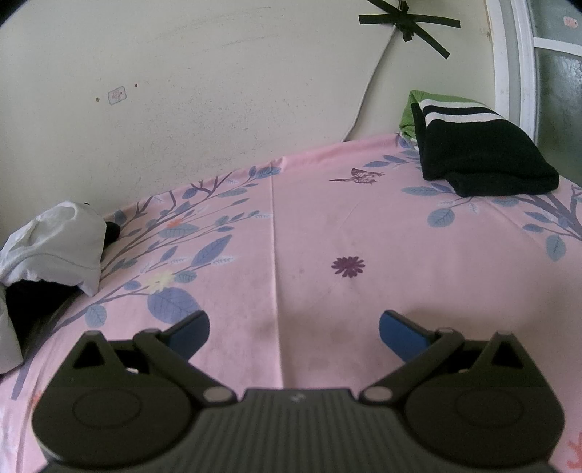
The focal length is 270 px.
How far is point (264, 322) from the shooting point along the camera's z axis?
183 millimetres

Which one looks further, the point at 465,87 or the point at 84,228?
the point at 465,87

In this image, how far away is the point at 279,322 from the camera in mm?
181

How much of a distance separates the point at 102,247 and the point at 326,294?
0.33 m

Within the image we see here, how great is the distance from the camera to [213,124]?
1.310ft

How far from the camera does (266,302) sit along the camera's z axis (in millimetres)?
199

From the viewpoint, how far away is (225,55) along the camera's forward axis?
336 mm

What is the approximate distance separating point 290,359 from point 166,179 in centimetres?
40.7

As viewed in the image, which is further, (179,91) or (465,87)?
(465,87)

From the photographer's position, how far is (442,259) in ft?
0.65

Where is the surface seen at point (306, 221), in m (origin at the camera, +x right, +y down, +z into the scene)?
(0.010, -0.033, 0.290)

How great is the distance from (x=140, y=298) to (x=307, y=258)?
0.16 metres

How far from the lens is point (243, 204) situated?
14.32 inches

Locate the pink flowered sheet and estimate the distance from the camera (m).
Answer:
(327,218), 0.286 m

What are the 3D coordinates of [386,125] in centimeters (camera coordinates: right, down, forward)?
(16.6, -23.3, 44.7)

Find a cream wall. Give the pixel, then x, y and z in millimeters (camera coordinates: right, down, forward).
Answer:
(181, 91), at (-185, -257, 353)

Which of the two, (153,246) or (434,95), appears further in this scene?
(434,95)

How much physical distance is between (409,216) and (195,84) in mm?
372

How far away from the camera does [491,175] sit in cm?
26.2
